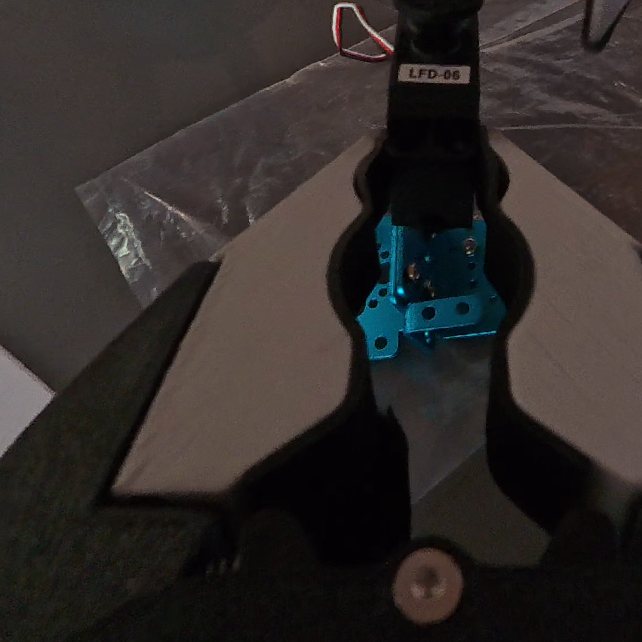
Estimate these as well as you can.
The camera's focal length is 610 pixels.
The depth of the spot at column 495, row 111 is 238 mm.
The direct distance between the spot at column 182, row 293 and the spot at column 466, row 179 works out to 65 mm.
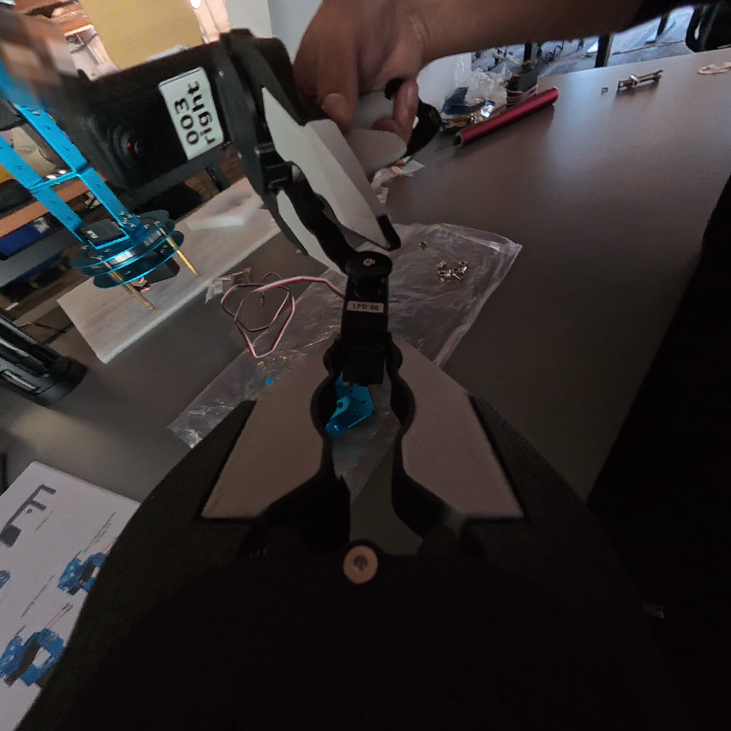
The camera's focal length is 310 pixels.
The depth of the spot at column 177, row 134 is 182 mm.
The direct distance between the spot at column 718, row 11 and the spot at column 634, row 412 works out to 2234 mm.
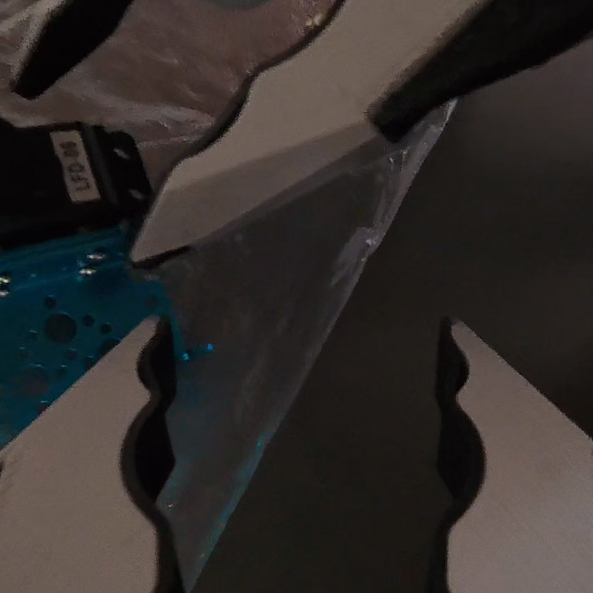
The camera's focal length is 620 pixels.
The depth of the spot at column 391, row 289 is 202 mm.
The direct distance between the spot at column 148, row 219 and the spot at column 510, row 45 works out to 79 mm.
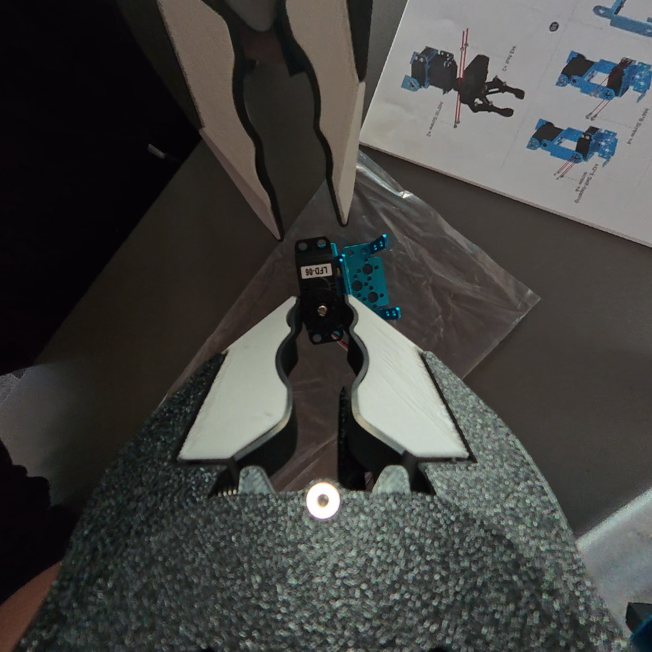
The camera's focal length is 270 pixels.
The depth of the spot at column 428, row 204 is 197 mm.
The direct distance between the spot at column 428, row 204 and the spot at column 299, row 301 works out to 135 mm.
